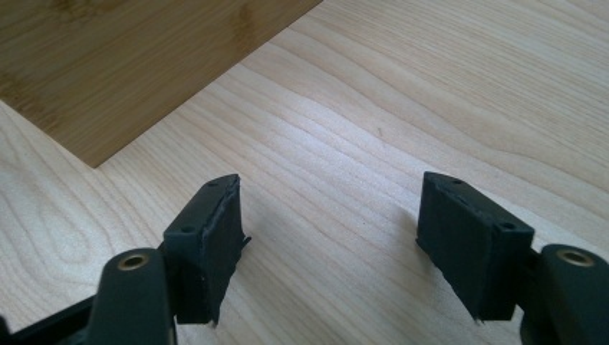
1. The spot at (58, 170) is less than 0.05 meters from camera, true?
No.
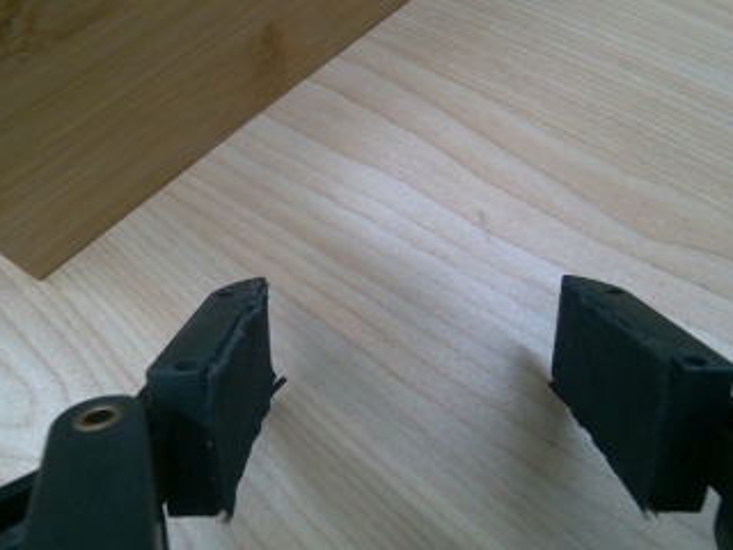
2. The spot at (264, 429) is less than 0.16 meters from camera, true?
Yes.
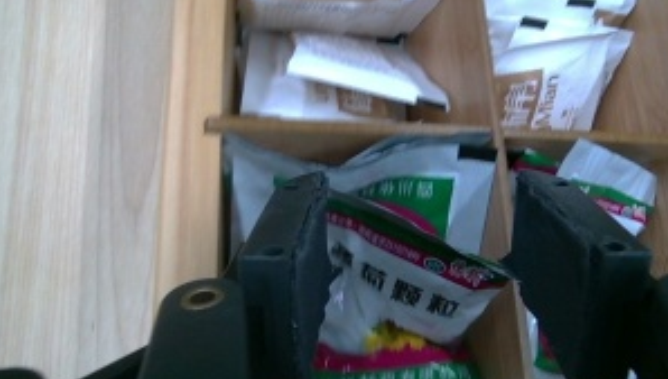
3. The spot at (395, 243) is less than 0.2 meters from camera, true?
Yes.
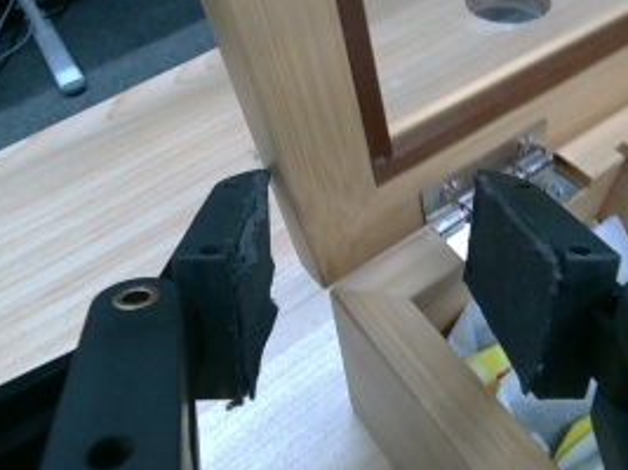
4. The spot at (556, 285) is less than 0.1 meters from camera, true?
Yes.
